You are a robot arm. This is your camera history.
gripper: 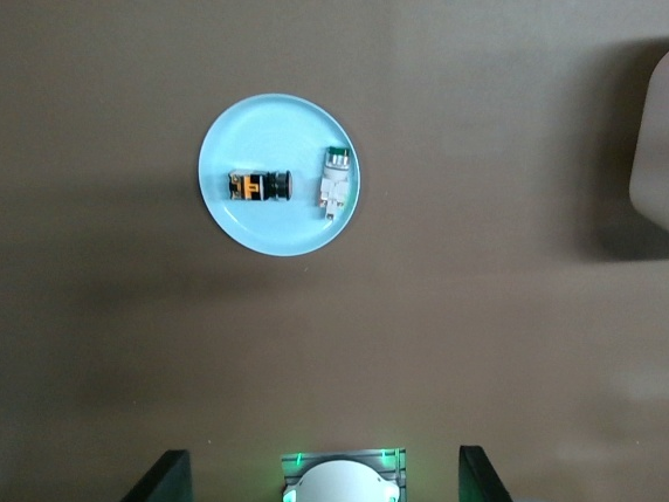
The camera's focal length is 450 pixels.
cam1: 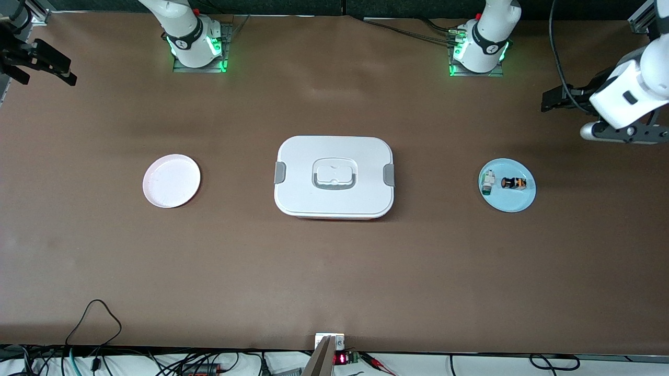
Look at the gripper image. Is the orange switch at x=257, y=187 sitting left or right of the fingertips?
Left
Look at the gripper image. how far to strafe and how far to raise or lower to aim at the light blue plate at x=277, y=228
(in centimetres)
Left 8.8 centimeters, then up 9.7 centimeters
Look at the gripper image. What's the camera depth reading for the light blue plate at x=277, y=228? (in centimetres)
55.9 centimeters
